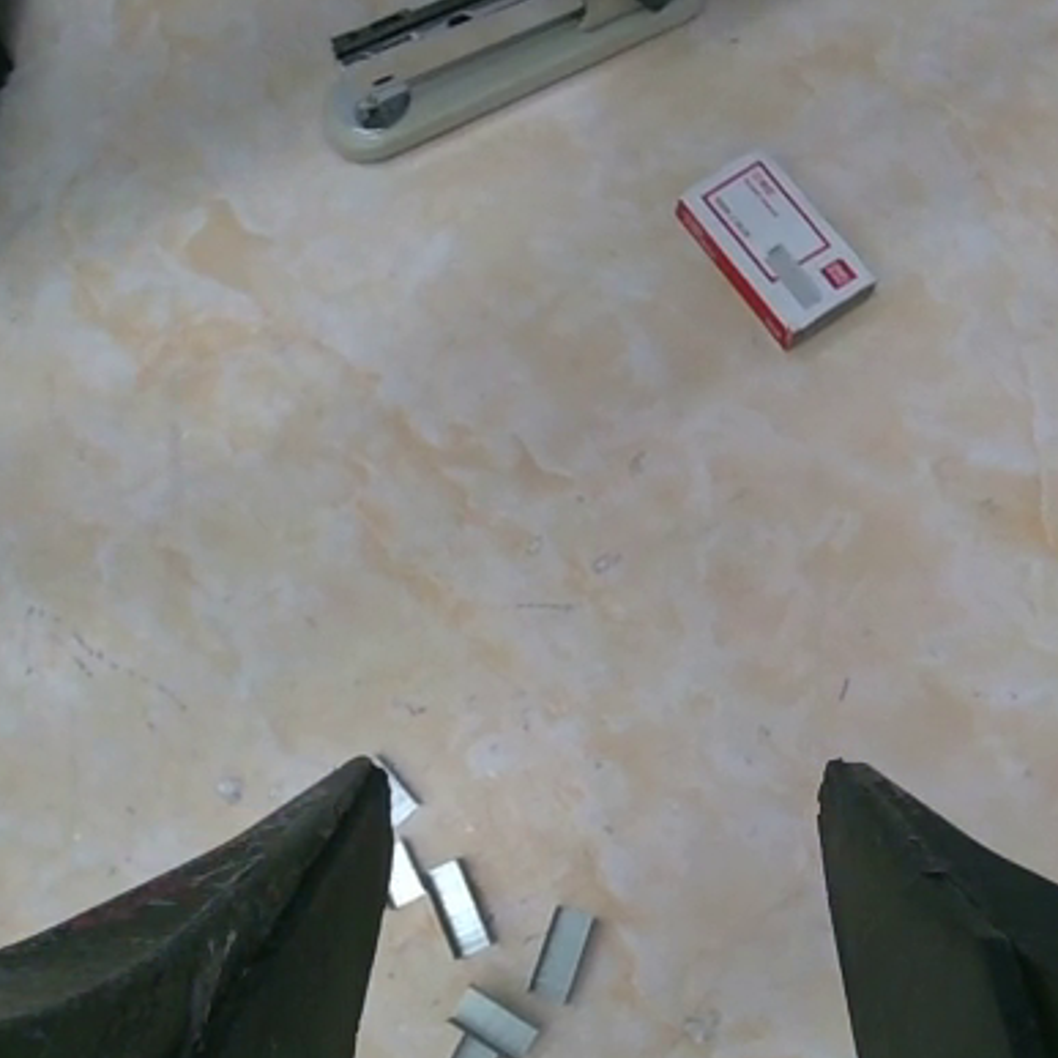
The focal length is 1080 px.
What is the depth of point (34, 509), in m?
0.38
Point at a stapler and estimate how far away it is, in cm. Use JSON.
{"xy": [436, 66], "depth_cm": 39.9}
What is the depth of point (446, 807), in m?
0.35
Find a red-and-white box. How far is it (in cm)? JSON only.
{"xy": [753, 217], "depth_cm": 38.1}
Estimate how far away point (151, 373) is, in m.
0.39
